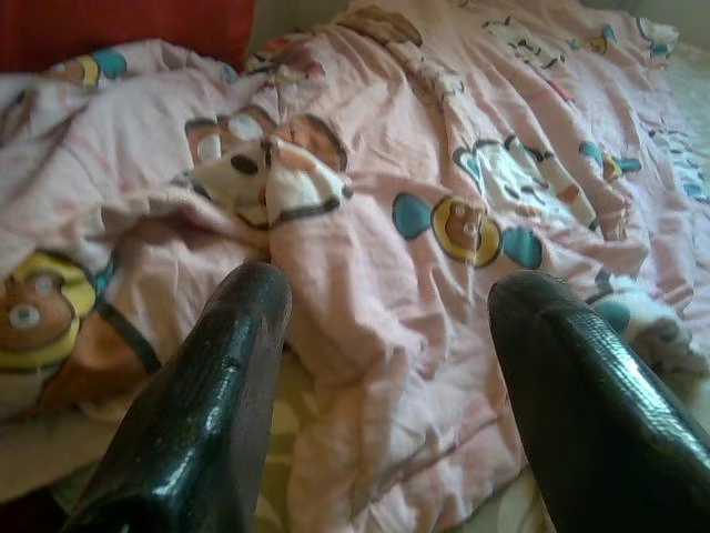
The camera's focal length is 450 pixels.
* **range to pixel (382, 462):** 28 centimeters
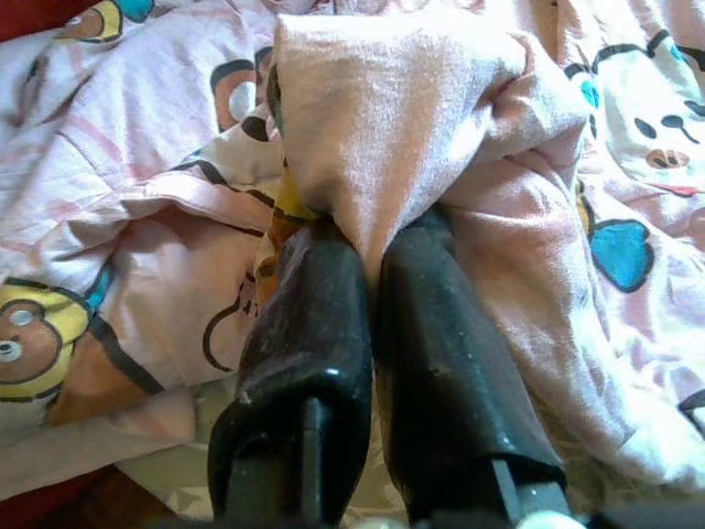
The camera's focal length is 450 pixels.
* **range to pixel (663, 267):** 26 centimeters
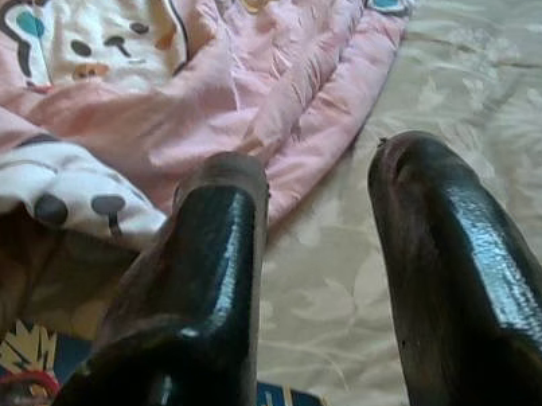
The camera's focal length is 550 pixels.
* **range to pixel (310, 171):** 44 centimeters
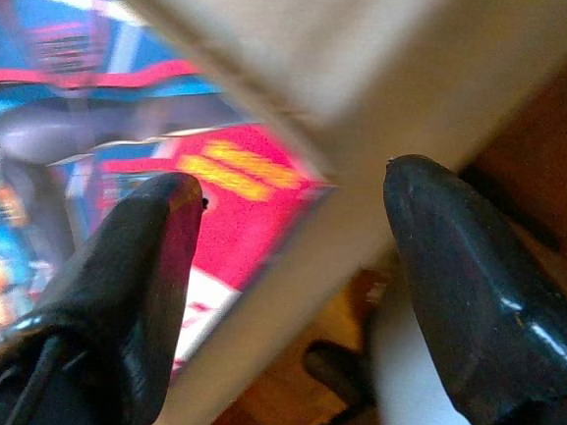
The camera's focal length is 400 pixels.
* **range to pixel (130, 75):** 12 centimeters
